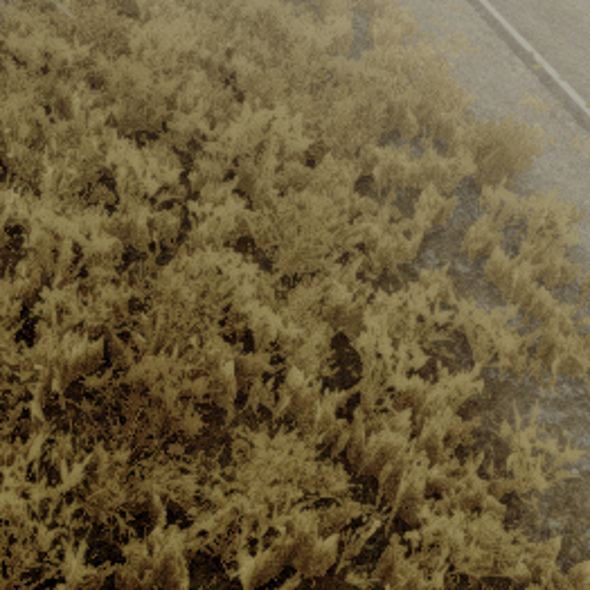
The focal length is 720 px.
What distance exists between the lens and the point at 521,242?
595 centimetres

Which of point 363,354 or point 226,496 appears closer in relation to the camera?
point 226,496

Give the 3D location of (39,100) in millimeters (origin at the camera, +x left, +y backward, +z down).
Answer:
(1889, -5650, -1507)

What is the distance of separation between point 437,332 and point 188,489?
230cm

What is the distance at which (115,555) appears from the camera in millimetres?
3837

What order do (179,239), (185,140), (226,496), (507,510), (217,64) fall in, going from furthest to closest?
(217,64)
(185,140)
(179,239)
(507,510)
(226,496)

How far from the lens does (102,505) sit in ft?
12.4

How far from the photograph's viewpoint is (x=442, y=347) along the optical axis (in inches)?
206

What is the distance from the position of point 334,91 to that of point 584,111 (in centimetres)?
435

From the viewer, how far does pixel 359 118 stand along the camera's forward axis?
6662 mm

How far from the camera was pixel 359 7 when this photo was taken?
9543 millimetres

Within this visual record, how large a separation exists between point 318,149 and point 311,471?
370 cm

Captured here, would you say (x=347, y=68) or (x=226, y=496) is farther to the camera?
(x=347, y=68)

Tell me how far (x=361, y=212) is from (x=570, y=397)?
7.69 ft

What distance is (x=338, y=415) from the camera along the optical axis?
4.74 meters

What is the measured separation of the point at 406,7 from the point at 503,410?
21.1ft

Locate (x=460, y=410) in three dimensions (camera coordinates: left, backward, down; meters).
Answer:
(-1.14, -4.95, 0.76)

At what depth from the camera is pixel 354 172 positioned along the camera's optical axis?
6246 millimetres

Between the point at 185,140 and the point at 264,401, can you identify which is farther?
the point at 185,140

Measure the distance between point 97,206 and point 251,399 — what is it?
1667mm

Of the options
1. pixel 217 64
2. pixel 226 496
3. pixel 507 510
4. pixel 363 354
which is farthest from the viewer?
pixel 217 64

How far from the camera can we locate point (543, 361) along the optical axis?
210 inches

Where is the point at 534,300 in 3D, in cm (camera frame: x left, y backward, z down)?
(-187, -545, 4)
